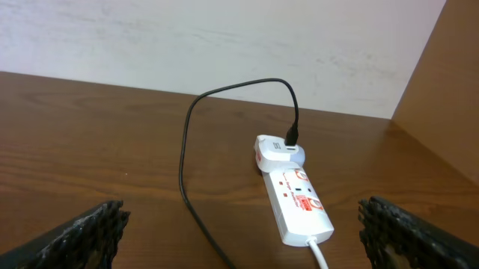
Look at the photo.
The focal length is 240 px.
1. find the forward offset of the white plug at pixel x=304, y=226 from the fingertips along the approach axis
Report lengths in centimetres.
about 13.0 cm
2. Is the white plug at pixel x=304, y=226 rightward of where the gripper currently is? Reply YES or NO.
YES
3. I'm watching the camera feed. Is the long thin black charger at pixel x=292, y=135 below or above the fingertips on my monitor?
above
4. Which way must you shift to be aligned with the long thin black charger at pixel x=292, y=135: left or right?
right
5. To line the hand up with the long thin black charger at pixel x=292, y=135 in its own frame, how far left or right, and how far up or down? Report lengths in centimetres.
7.8 cm to the right and 7.9 cm down
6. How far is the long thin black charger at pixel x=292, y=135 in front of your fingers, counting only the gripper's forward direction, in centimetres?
about 24.9 cm
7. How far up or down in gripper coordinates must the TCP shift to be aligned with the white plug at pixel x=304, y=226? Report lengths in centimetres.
13.5 cm down
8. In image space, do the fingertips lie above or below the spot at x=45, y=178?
below
